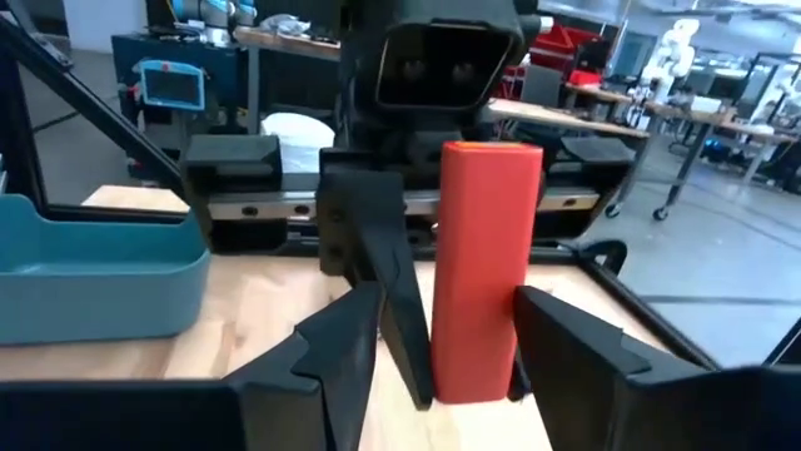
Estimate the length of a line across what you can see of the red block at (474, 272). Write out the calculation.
Real span ≈ 2.4 cm
Edge pixels: (435, 270), (524, 276)
Span in pixels = √((524 − 435)² + (276 − 270)²) = 89 px
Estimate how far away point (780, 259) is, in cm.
316.2
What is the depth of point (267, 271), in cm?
48.1
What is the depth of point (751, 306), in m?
2.417
